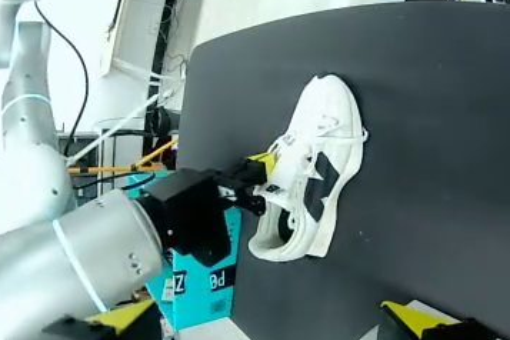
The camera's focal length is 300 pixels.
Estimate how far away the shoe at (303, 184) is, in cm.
43.1
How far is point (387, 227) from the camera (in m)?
0.391
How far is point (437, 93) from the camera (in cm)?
31.7
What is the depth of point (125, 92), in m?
2.875
